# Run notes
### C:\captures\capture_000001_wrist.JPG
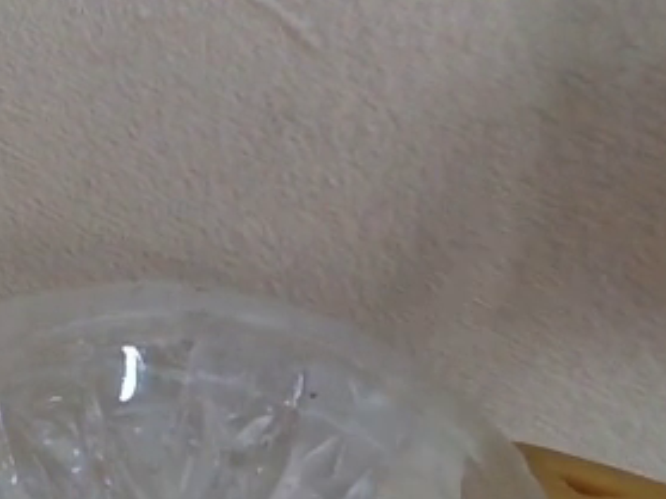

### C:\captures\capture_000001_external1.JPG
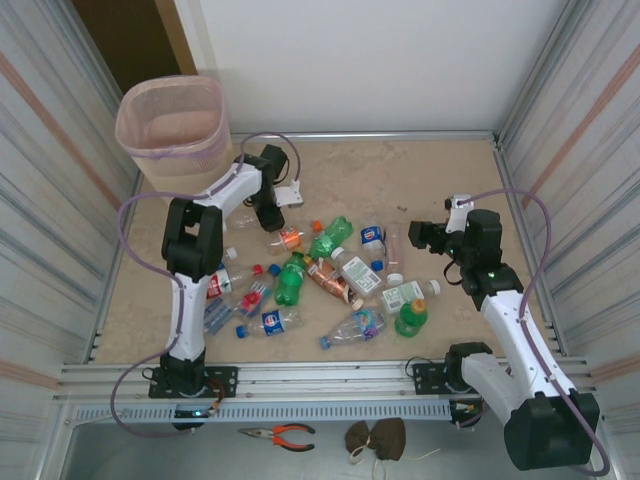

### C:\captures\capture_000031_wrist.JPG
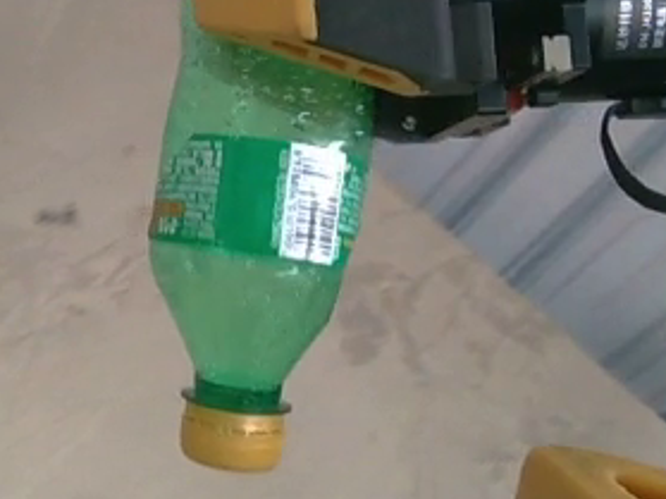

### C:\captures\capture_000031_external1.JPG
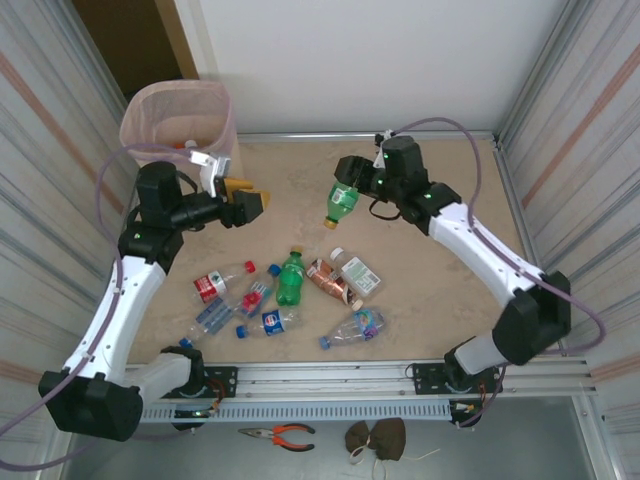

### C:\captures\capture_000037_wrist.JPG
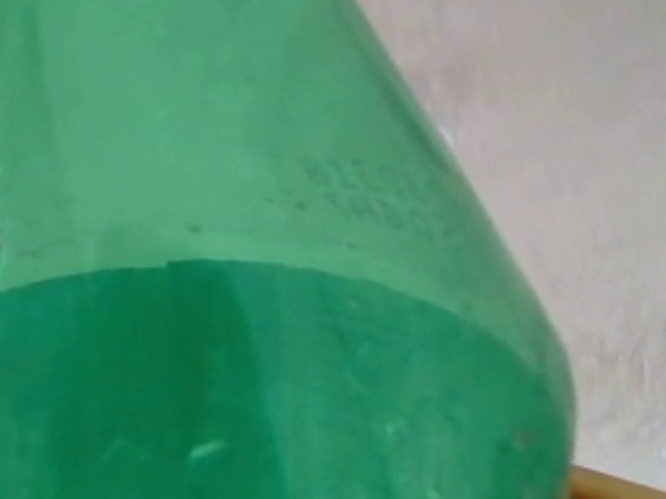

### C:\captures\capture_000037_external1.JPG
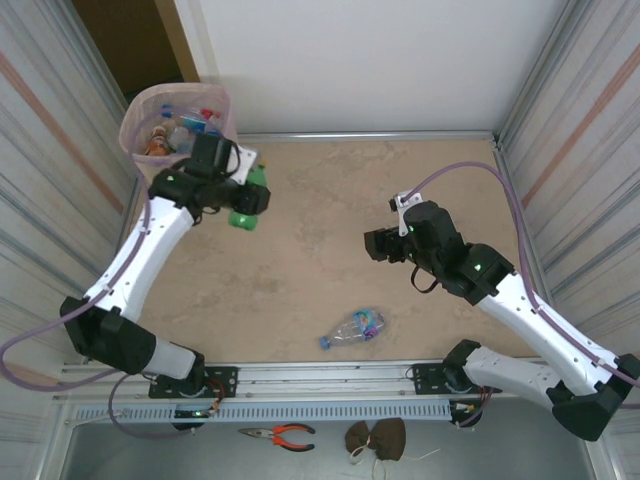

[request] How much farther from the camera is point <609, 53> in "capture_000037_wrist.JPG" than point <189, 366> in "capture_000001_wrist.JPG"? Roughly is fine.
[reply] 31 centimeters
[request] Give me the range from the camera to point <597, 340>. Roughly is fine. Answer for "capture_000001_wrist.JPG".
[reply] 11 centimeters
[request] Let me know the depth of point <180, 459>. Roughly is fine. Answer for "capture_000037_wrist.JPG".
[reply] 6 centimeters
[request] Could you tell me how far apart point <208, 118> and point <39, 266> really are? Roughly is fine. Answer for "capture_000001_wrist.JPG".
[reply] 3 centimeters
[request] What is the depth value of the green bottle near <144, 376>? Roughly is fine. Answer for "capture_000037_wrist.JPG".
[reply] 6 centimeters
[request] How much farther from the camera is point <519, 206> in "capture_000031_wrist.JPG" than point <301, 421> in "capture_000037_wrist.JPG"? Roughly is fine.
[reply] 81 centimeters
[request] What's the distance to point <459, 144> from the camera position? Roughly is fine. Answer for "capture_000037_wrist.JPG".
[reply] 37 centimeters
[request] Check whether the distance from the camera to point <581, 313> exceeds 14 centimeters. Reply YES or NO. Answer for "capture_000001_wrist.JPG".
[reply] NO
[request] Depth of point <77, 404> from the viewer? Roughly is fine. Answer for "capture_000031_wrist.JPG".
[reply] 50 centimeters
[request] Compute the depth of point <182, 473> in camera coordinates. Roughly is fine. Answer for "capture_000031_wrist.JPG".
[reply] 51 centimeters
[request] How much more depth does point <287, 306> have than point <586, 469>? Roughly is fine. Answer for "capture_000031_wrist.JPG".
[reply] 17 centimeters
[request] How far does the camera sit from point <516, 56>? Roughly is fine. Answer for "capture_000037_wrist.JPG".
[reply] 38 centimeters
